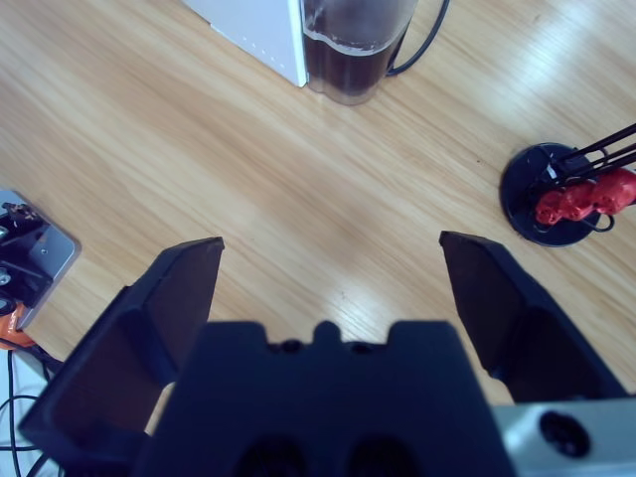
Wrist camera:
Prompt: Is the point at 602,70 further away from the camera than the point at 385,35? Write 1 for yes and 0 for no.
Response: 1

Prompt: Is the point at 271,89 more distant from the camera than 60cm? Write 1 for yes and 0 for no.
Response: 0

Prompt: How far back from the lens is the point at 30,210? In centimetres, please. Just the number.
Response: 29.0

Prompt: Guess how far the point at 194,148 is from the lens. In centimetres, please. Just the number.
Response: 31.1

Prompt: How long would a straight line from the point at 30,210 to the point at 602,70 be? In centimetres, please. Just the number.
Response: 63.9

